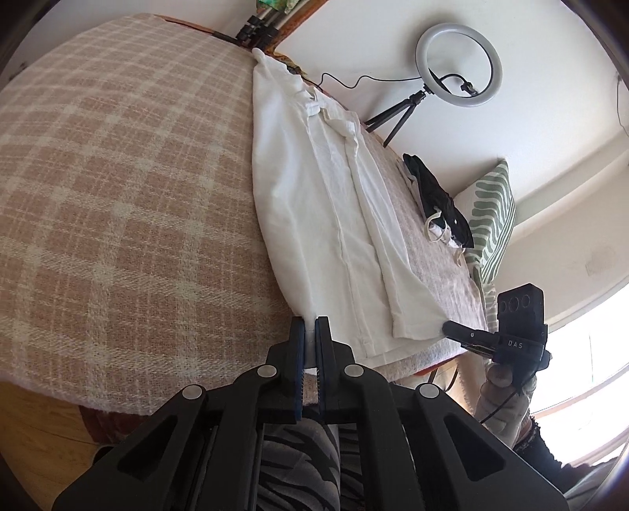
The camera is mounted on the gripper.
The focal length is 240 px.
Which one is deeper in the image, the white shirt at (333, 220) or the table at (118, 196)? white shirt
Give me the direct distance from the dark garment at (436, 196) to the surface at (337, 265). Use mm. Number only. 421
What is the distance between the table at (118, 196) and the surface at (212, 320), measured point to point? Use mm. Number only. 93
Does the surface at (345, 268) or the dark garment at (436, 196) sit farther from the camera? dark garment at (436, 196)
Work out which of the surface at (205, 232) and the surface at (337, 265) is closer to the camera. surface at (205, 232)
